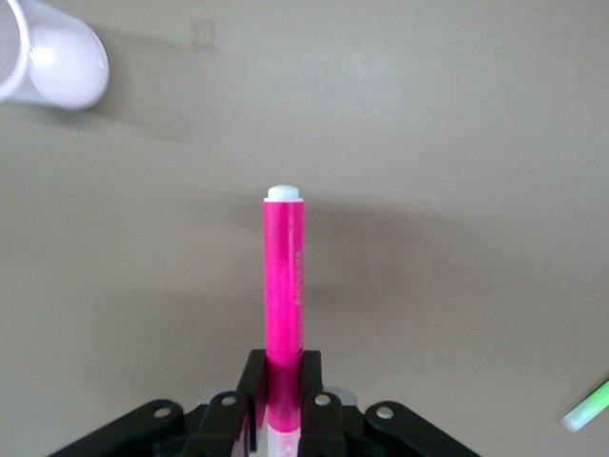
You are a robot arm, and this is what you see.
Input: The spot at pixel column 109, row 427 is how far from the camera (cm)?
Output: It's about 10.2 cm away.
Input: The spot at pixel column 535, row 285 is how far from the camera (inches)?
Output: About 14.3 in from the camera.
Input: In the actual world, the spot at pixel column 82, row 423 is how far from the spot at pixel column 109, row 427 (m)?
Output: My estimate is 0.454 m.
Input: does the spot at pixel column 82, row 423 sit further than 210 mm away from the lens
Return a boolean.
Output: True
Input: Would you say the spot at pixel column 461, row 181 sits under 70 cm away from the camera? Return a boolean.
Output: True
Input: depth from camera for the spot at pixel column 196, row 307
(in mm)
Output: That's 401 mm.
